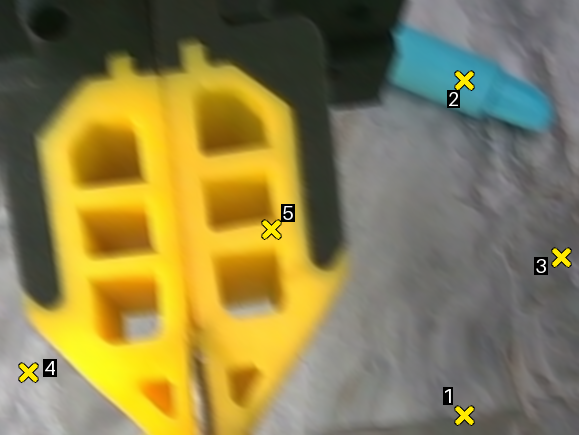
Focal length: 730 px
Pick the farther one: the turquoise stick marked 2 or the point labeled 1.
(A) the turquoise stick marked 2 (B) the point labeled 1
(A) the turquoise stick marked 2

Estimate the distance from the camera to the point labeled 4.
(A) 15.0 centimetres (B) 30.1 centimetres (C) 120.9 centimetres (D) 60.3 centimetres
(B) 30.1 centimetres

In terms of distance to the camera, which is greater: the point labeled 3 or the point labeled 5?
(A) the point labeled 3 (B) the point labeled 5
(A) the point labeled 3

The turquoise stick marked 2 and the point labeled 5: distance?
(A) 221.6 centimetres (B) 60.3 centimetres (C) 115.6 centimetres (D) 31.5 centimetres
(D) 31.5 centimetres

